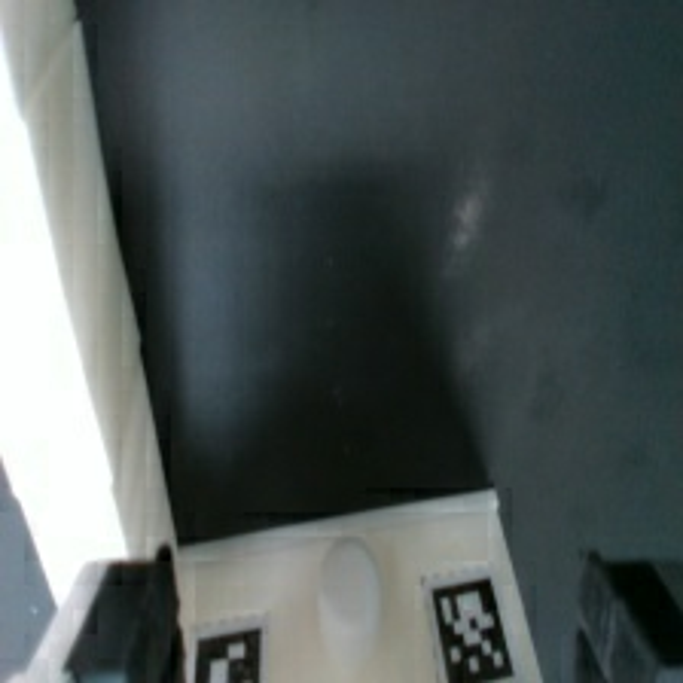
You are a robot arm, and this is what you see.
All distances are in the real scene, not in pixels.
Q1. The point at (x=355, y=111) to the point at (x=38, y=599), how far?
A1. 14.3 cm

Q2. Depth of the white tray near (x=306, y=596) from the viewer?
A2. 15.8 cm

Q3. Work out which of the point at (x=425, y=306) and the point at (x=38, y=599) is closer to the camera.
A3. the point at (x=425, y=306)

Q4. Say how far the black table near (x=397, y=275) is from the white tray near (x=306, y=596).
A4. 6.7 cm

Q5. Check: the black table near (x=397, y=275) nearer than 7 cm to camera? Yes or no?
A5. no

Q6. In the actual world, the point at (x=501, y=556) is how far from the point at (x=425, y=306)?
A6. 6.1 cm

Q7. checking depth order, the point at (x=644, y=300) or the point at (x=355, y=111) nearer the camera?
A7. the point at (x=355, y=111)

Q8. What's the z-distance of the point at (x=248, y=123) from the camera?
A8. 11.7 cm

